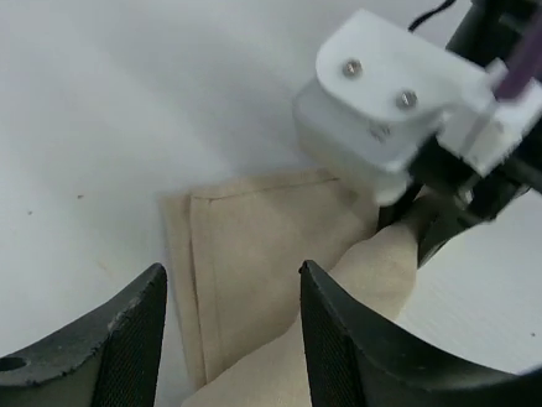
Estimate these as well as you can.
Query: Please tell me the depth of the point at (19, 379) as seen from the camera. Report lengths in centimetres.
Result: 6.1
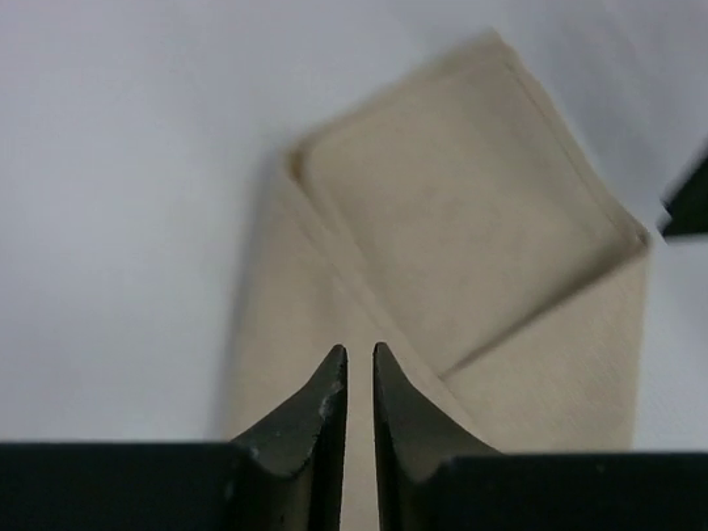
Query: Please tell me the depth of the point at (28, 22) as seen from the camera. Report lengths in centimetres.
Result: 28.2
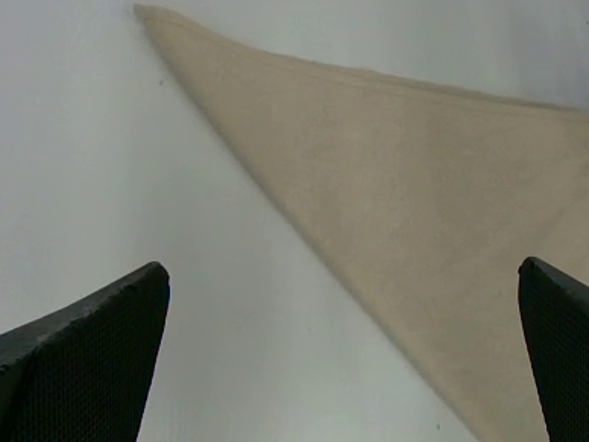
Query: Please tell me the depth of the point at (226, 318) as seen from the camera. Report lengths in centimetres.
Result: 46.1
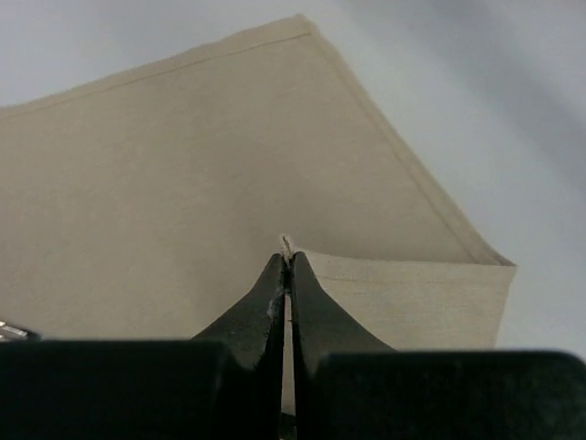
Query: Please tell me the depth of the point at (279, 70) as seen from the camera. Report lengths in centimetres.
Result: 36.3
